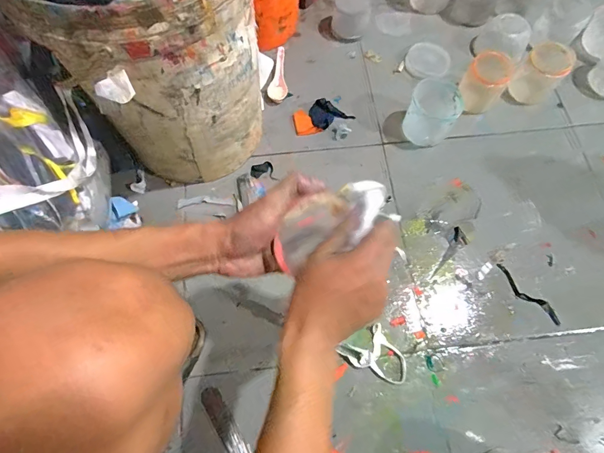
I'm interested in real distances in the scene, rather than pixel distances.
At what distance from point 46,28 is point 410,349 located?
64.3cm

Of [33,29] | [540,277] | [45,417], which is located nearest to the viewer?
[45,417]

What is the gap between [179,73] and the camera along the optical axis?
0.446m

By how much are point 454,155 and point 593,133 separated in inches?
11.54

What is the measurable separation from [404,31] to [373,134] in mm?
297

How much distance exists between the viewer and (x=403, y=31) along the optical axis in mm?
841

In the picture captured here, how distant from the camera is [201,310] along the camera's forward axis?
0.620 meters

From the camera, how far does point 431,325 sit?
0.607 meters

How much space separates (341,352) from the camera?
0.579 m

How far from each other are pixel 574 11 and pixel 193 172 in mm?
867

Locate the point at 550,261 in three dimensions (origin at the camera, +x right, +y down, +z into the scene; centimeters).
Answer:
(44.5, 6.2, 64.6)

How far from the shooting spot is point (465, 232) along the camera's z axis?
664mm

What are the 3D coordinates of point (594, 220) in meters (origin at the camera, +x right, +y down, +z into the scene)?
(0.544, -0.011, 0.670)

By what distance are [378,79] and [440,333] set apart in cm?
54.1

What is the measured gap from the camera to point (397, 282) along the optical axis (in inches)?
24.53

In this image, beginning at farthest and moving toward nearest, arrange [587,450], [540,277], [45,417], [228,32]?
[540,277], [587,450], [228,32], [45,417]

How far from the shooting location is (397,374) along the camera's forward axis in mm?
578

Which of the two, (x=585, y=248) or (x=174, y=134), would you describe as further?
(x=585, y=248)

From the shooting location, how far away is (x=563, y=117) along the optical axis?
75.1 centimetres

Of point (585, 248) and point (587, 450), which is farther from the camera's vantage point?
point (585, 248)

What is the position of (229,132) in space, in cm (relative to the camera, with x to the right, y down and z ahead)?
(-11.9, -15.6, 59.5)

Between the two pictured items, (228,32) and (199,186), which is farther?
(199,186)

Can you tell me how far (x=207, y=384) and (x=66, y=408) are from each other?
0.447m
